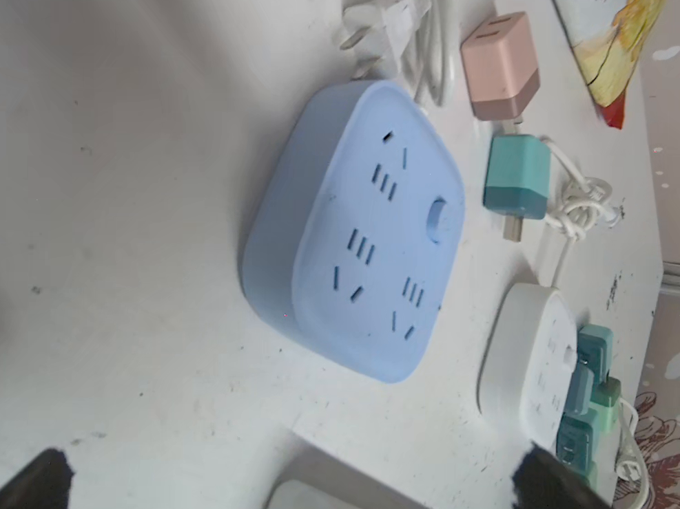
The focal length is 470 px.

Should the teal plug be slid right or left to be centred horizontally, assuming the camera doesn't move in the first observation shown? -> Left.
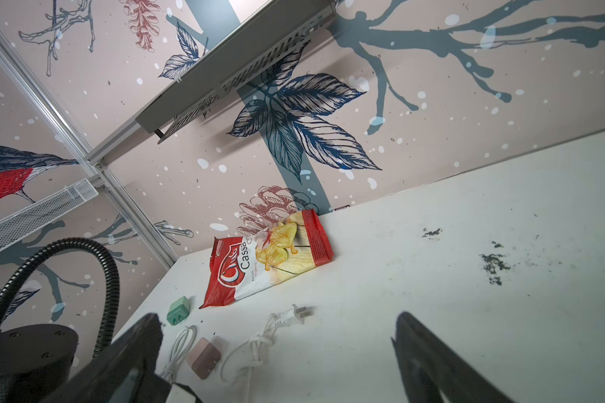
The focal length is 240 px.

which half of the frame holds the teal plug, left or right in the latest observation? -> Left.
